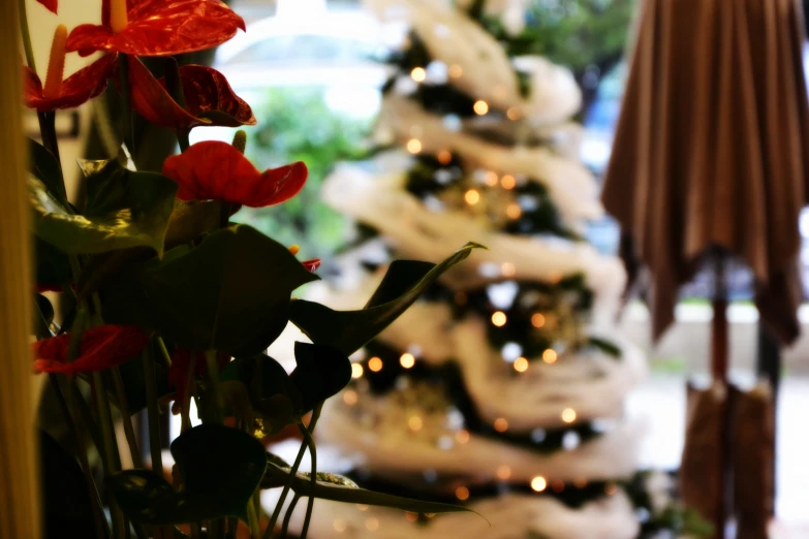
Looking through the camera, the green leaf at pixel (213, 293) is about 75.0 cm away.
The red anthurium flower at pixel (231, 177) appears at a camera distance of 77.9 cm.
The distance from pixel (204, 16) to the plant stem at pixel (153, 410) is 29.2 cm.
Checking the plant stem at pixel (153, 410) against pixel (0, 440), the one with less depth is pixel (0, 440).
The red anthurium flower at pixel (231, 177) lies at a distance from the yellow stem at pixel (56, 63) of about 18.2 cm.
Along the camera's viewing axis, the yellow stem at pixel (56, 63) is 85.4 cm out.
